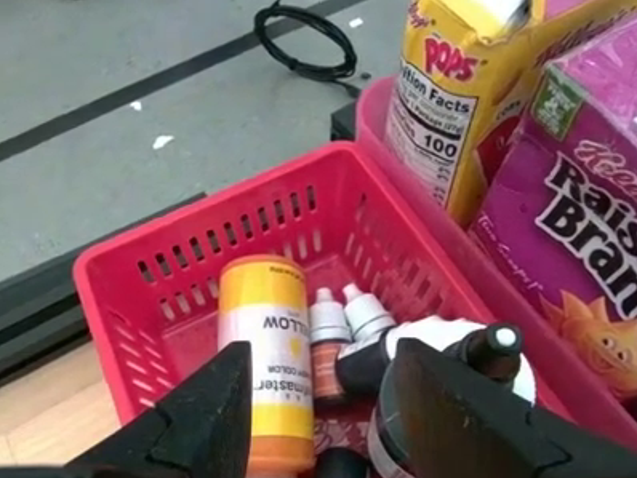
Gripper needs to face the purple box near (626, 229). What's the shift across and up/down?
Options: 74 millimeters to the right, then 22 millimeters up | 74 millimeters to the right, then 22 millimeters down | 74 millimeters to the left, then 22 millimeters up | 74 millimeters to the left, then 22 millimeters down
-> 74 millimeters to the right, then 22 millimeters up
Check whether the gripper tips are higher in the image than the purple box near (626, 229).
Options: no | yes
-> no
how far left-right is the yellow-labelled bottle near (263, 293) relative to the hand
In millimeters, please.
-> 14 millimeters to the left
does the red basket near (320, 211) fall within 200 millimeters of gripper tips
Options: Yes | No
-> Yes
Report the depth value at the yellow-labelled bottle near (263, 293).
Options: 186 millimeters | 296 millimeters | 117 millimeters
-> 186 millimeters
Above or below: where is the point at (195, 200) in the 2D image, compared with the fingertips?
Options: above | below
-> above
